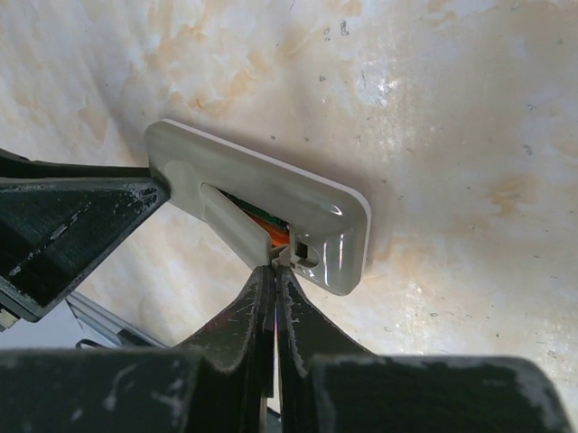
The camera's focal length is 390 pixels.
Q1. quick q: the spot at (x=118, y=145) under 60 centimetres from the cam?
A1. Yep.

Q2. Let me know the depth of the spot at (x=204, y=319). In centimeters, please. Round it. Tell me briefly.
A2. I'd estimate 31 centimetres.

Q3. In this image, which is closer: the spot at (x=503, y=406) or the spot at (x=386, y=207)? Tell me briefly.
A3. The closer one is the spot at (x=503, y=406).

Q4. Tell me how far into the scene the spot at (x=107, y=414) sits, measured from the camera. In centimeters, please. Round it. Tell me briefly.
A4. Roughly 3 centimetres from the viewpoint.

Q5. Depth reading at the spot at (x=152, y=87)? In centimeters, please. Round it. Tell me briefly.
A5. The camera is 21 centimetres from the spot at (x=152, y=87).

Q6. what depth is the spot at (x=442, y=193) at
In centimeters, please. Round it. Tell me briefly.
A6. Approximately 13 centimetres.

